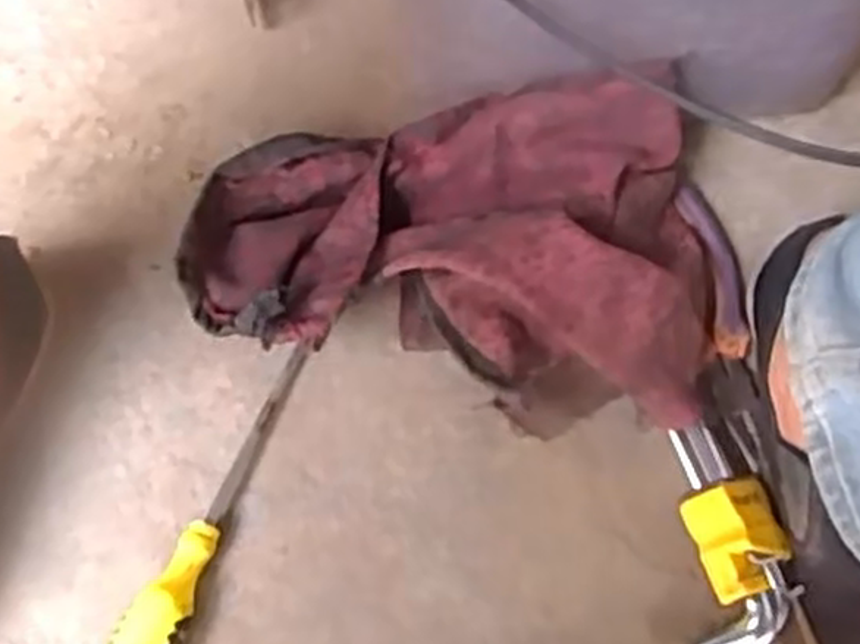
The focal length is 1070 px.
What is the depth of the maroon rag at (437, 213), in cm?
56.9
